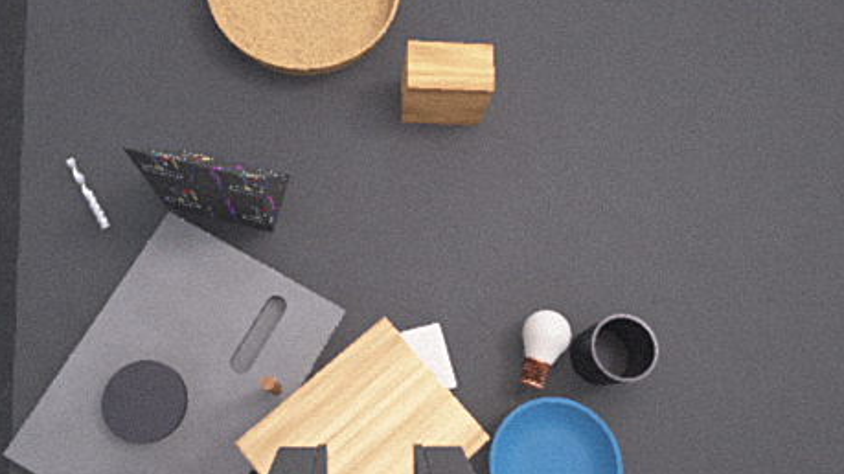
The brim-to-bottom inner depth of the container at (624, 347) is 0.04 m.
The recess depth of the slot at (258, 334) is 0.01 m.
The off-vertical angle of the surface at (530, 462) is 90°.
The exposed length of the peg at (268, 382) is 0.05 m.
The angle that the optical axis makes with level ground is 72°.
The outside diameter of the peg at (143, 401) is 0.05 m.
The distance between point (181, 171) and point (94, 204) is 0.11 m.
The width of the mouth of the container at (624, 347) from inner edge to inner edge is 0.04 m.
